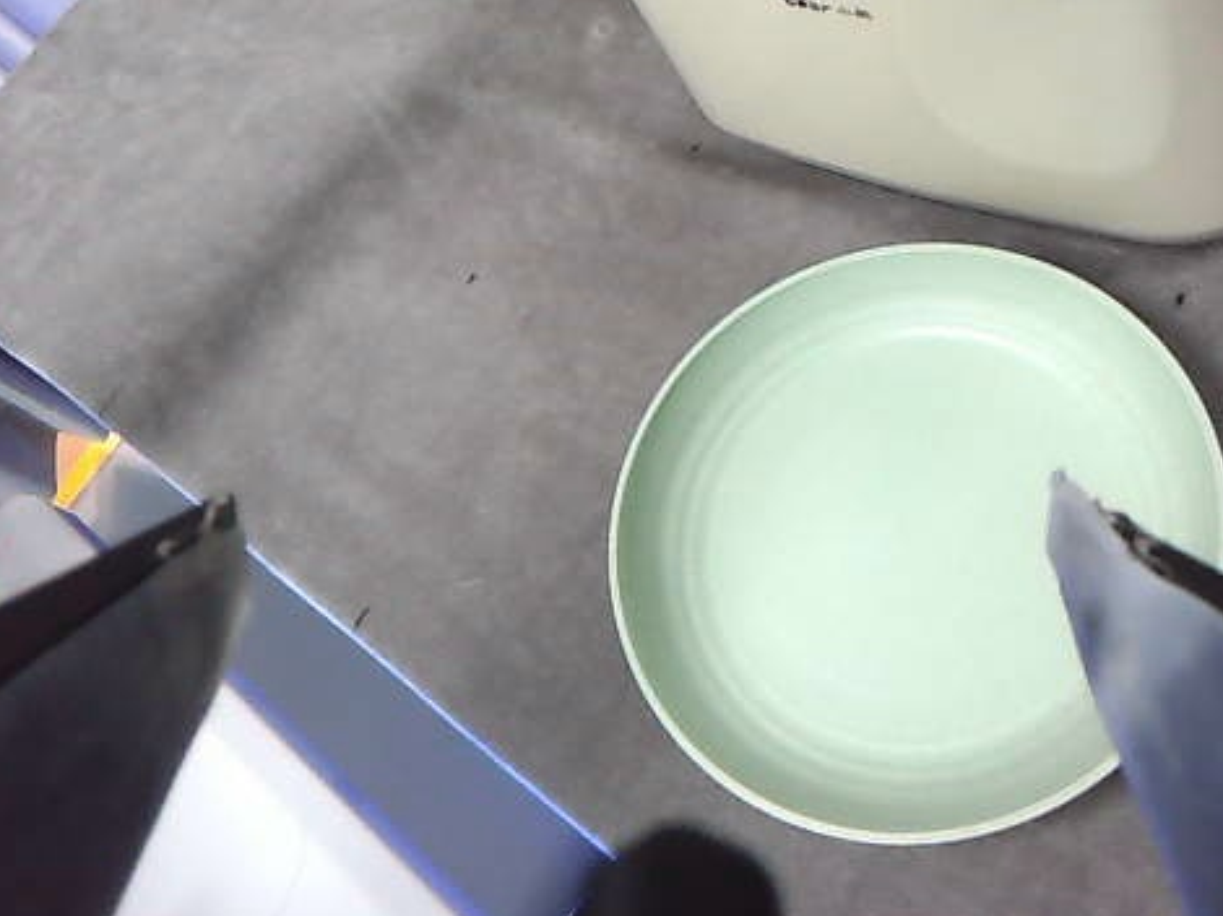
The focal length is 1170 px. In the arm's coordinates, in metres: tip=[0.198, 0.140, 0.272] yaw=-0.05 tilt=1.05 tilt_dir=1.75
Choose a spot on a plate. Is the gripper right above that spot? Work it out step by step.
Plate: at (925, 542)
Spot straight below the gripper: (988, 913)
Error right in the picture ≈ -0.003 m
Error up in the picture ≈ 0.110 m
Picture right, in the arm's axes = (cos(yaw), sin(yaw)) = (cos(-0.05), sin(-0.05)) = (0.999, -0.050)
Picture up, in the arm's axes = (-sin(yaw), cos(yaw)) = (0.050, 0.999)
Move = error right × picture right + error up × picture up = -0.003 × (0.999, -0.050) + 0.110 × (0.050, 0.999) = (0.003, 0.110) m
Goal = tip + move = (0.198, 0.140) + (0.003, 0.110) = (0.201, 0.250) m
Length of the move = √(0.003² + 0.110²) = 0.110 m
Lined up (within 0.02 m)? 0.110 ≥ 0.02, so no
